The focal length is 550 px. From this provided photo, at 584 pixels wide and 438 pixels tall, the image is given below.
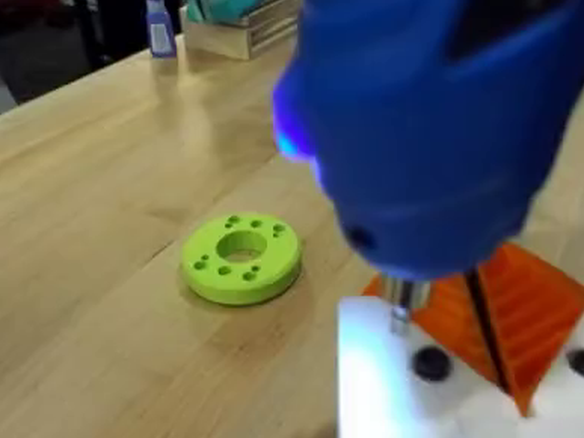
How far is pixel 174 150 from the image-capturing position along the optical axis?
0.574m

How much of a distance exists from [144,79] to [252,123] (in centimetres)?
18.8

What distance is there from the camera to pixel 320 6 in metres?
0.093

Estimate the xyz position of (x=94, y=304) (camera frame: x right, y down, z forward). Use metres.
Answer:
(-0.141, 0.061, 0.404)

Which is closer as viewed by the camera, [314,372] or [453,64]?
[453,64]

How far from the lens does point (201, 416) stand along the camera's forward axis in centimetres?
32.8

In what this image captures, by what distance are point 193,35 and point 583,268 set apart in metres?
0.597

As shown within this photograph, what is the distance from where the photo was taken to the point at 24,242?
1.518 feet

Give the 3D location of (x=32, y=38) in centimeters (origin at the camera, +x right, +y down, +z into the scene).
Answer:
(-147.1, -102.6, 324.6)

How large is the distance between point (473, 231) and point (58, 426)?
30.4cm

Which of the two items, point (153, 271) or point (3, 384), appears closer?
point (3, 384)

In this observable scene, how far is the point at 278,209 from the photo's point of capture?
0.491 m

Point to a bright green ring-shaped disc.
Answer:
(240, 257)

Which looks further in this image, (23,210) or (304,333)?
(23,210)

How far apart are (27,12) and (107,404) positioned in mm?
3606

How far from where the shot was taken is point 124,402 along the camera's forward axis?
0.338 m

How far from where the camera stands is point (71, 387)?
347mm

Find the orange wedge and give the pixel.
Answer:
(537, 301)

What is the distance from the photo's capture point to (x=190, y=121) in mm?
625
